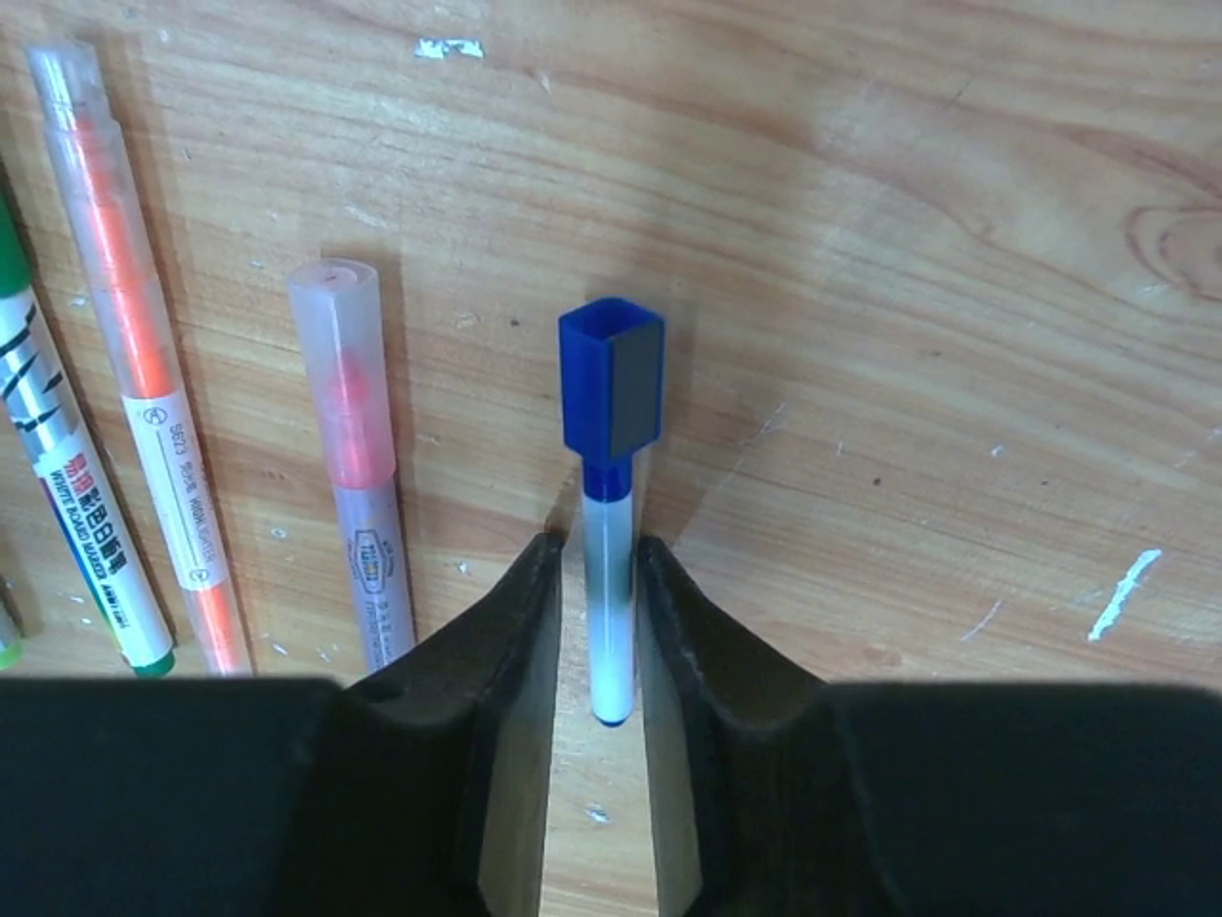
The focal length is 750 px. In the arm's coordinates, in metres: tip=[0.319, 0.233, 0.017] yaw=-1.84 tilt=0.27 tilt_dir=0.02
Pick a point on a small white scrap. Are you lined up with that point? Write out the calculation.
Small white scrap: at (434, 48)
Going straight down, the gripper lands at: (573, 551)
Gap right in the image ≈ -0.017 m
Gap up in the image ≈ 0.090 m
Image right, in the arm's axes = (cos(yaw), sin(yaw)) = (cos(-1.84), sin(-1.84)) = (-0.266, -0.964)
Image up, in the arm's axes = (-sin(yaw), cos(yaw)) = (0.964, -0.266)
Move = gap right × image right + gap up × image up = -0.017 × (-0.266, -0.964) + 0.090 × (0.964, -0.266) = (0.091, -0.008) m
Goal = tip + move = (0.319, 0.233) + (0.091, -0.008) = (0.410, 0.225) m
Length of the move = √(0.091² + (-0.008)²) = 0.091 m
Lined up (within 0.02 m)? 0.091 ≥ 0.02, so no
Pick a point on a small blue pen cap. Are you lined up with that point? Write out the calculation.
Small blue pen cap: at (613, 342)
Going straight down, the gripper lands at: (573, 551)
Gap right in the image ≈ 0.008 m
Gap up in the image ≈ 0.053 m
Image right, in the arm's axes = (cos(yaw), sin(yaw)) = (cos(-1.84), sin(-1.84)) = (-0.266, -0.964)
Image up, in the arm's axes = (-sin(yaw), cos(yaw)) = (0.964, -0.266)
Move = gap right × image right + gap up × image up = 0.008 × (-0.266, -0.964) + 0.053 × (0.964, -0.266) = (0.049, -0.022) m
Goal = tip + move = (0.319, 0.233) + (0.049, -0.022) = (0.368, 0.211) m
Length of the move = √(0.049² + (-0.022)²) = 0.054 m
Lined up (within 0.02 m)? 0.054 ≥ 0.02, so no
